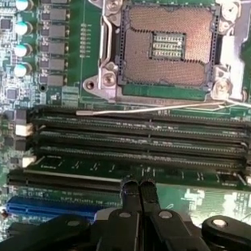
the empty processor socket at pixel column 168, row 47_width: 5.7 centimetres
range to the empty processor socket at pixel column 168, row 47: 19.5 centimetres
